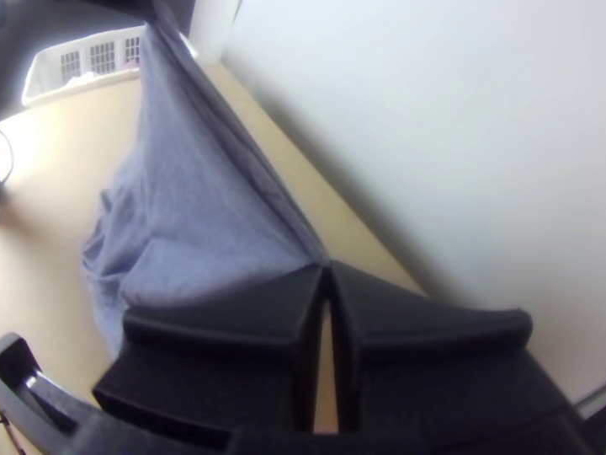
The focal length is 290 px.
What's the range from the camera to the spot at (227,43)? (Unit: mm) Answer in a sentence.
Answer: The depth of the spot at (227,43) is 1012 mm.
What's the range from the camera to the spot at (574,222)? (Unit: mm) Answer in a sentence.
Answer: The depth of the spot at (574,222) is 377 mm.
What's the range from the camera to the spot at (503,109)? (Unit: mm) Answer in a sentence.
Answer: The depth of the spot at (503,109) is 413 mm.
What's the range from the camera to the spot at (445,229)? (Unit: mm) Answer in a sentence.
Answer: The depth of the spot at (445,229) is 627 mm.
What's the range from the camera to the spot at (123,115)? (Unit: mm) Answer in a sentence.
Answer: The depth of the spot at (123,115) is 500 mm.
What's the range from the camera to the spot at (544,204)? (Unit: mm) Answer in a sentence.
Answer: The depth of the spot at (544,204) is 419 mm.
